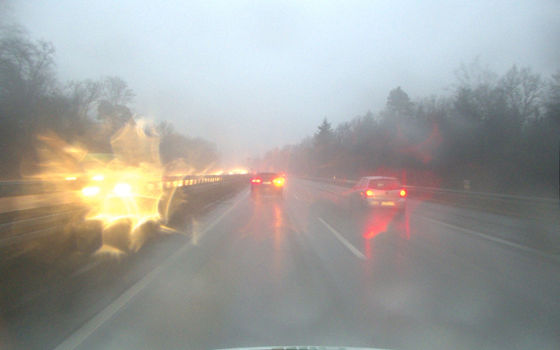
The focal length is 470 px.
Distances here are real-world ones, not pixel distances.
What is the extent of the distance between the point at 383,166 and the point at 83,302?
1215cm

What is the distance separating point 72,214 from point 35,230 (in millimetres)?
2194

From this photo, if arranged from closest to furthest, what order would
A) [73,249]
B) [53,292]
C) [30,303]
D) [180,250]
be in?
1. [30,303]
2. [53,292]
3. [73,249]
4. [180,250]

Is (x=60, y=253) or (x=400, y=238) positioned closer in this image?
(x=60, y=253)

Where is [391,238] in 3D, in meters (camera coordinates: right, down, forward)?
(3.65, 2.17, 16.11)

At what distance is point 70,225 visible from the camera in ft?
27.1

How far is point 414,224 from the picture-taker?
16.1m

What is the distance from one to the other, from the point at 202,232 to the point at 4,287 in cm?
723

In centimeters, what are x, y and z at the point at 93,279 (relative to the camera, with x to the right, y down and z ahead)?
(-280, 149, 689)

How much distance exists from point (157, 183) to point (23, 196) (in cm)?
916

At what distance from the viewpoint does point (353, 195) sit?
645 inches

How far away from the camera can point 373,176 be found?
16.3 meters

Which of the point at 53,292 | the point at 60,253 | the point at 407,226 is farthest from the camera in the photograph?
the point at 407,226

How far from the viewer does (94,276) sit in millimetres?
7143

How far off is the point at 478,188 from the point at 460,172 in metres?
1.16

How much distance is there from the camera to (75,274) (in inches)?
242

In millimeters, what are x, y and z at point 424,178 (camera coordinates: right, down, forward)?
(4847, 218, 16319)

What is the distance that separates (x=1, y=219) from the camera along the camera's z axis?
6.98m

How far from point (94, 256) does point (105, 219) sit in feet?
6.53

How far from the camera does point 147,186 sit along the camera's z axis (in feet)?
49.5

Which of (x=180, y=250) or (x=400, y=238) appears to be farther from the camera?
(x=400, y=238)

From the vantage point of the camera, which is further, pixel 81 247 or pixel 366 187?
pixel 366 187

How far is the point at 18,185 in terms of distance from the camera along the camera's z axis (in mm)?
7240
